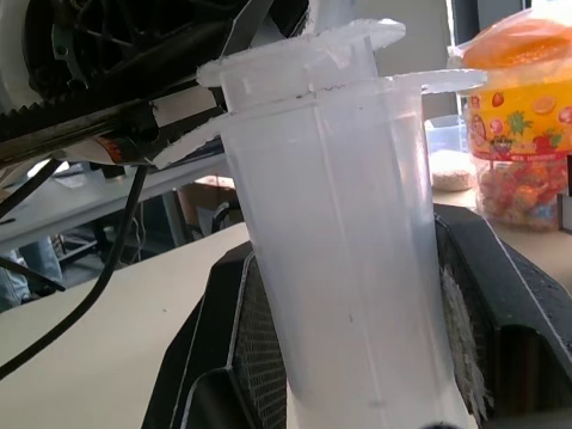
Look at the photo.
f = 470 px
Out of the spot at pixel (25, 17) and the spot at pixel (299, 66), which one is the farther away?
The spot at pixel (25, 17).
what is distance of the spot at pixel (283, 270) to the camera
Roughly 8.1 centimetres.
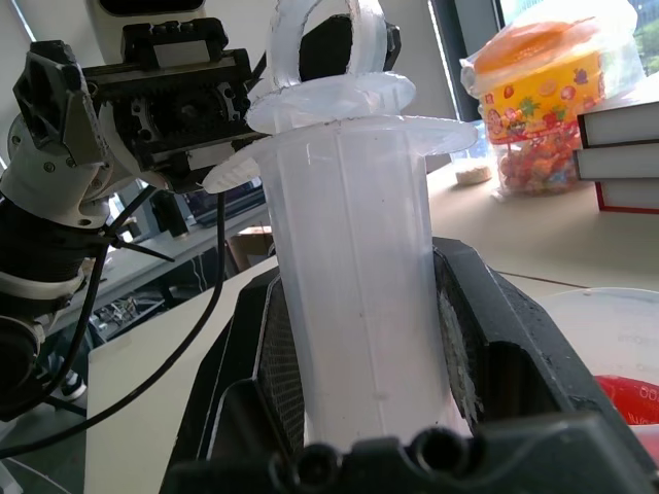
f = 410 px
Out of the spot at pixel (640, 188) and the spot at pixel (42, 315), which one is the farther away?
The spot at pixel (640, 188).
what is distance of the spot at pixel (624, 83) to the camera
Roughly 45.9 centimetres.
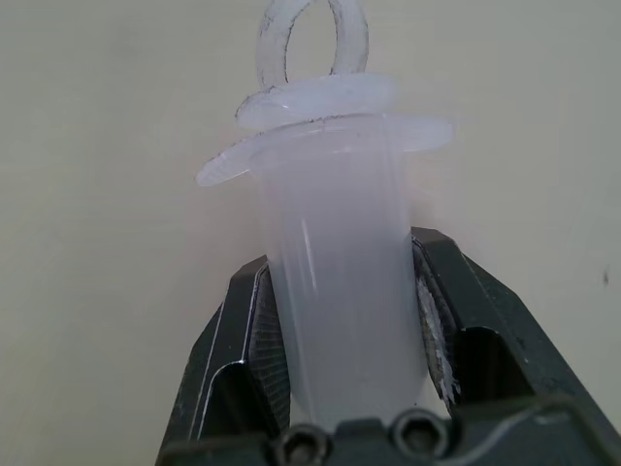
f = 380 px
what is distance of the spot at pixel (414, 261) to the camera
Roughly 7.8 centimetres.
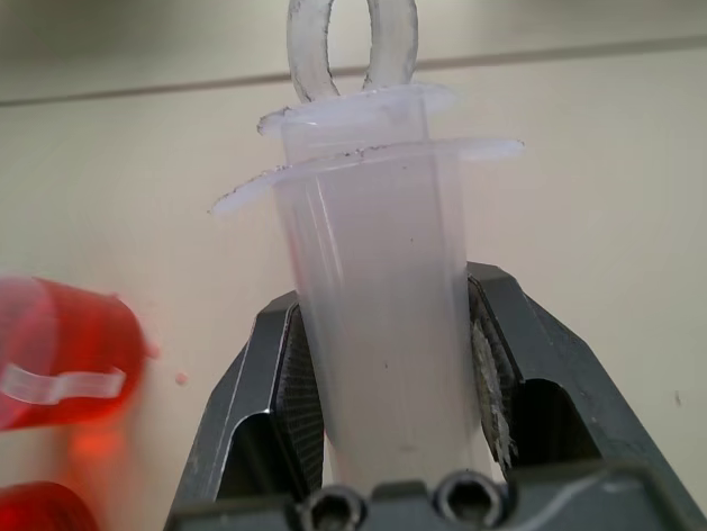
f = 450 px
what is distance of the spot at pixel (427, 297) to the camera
Roughly 7.6 centimetres.
